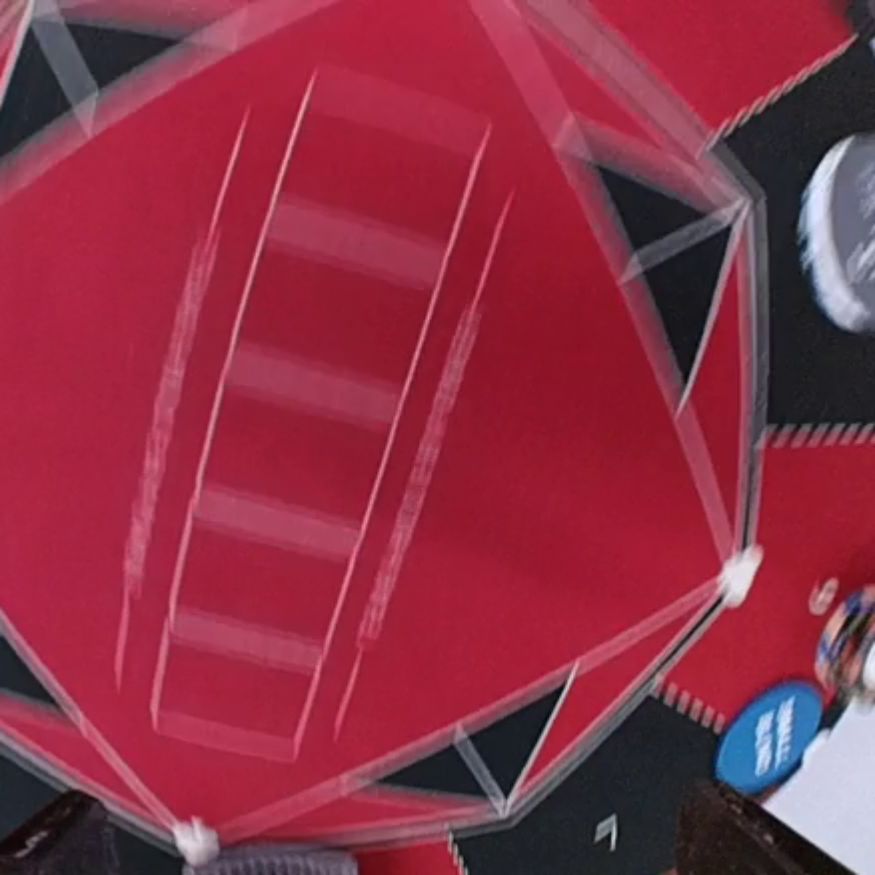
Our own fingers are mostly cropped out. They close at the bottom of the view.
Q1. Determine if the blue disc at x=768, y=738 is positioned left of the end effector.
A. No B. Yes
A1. A.

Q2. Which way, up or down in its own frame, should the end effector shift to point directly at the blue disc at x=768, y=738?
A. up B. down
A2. B.

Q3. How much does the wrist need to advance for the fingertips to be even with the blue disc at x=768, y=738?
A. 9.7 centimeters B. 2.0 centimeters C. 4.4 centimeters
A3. A.

